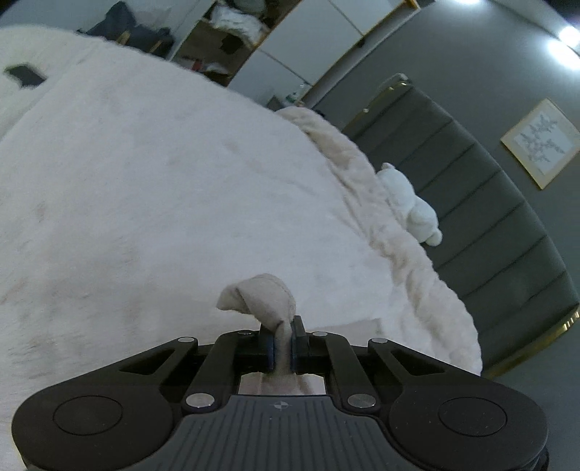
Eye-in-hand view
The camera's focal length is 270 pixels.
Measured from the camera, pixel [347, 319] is 47.3 cm away.
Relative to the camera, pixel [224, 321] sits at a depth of 29.6 cm.
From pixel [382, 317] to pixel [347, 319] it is 15.0 cm.
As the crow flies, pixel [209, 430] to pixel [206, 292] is 26.9 cm.
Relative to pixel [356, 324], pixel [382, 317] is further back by 9.1 cm.
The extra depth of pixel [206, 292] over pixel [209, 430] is 25.8 cm.
